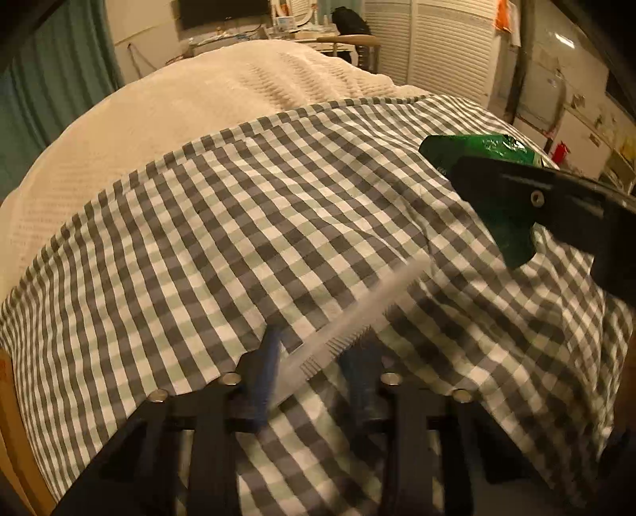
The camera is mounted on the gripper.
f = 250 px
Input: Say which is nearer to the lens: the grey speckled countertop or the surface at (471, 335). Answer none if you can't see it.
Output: none
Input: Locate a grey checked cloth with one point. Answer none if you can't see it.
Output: (239, 238)
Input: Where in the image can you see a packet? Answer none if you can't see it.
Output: (477, 147)
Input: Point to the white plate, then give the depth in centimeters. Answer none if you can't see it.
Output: none
